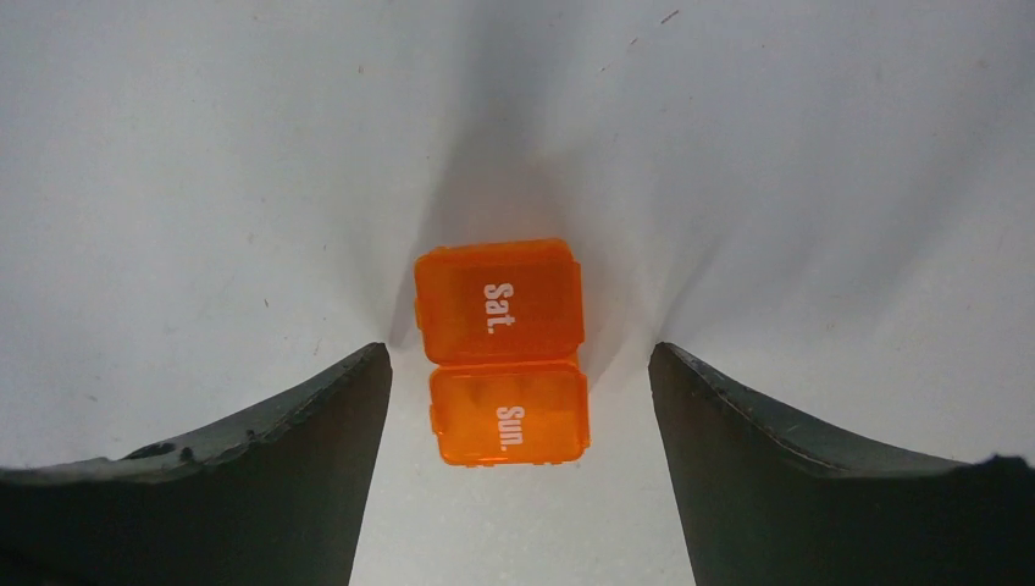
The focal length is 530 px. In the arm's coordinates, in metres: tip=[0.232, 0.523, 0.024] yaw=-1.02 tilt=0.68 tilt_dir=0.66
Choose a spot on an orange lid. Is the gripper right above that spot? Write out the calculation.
Orange lid: at (508, 408)
Where the gripper would land: (519, 355)
Gap right in the picture: about -0.002 m
Gap up in the picture: about -0.008 m
Picture right, in the arm's axes = (cos(yaw), sin(yaw)) = (cos(-1.02), sin(-1.02)) = (0.523, -0.852)
Picture up, in the arm's axes = (-sin(yaw), cos(yaw)) = (0.852, 0.523)
Move = gap right * picture right + gap up * picture up = -0.002 * (0.523, -0.852) + (-0.008) * (0.852, 0.523) = (-0.008, -0.002) m
New position = tip + move = (0.232, 0.523) + (-0.008, -0.002) = (0.224, 0.521) m
Distance to move = sqrt((-0.008)^2 + (-0.002)^2) = 0.008 m
Lined up (within 0.02 m)? 0.008 < 0.02, so yes
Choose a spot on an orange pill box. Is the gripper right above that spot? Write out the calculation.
Orange pill box: at (497, 304)
Where the gripper would land: (519, 355)
Gap right in the picture: about -0.004 m
Gap up in the picture: about 0.019 m
Picture right, in the arm's axes = (cos(yaw), sin(yaw)) = (cos(-1.02), sin(-1.02)) = (0.523, -0.852)
Picture up, in the arm's axes = (-sin(yaw), cos(yaw)) = (0.852, 0.523)
Move = gap right * picture right + gap up * picture up = -0.004 * (0.523, -0.852) + 0.019 * (0.852, 0.523) = (0.014, 0.013) m
New position = tip + move = (0.232, 0.523) + (0.014, 0.013) = (0.246, 0.536) m
Distance to move = sqrt(0.014^2 + 0.013^2) = 0.019 m
Lined up (within 0.02 m)? 0.019 < 0.02, so yes
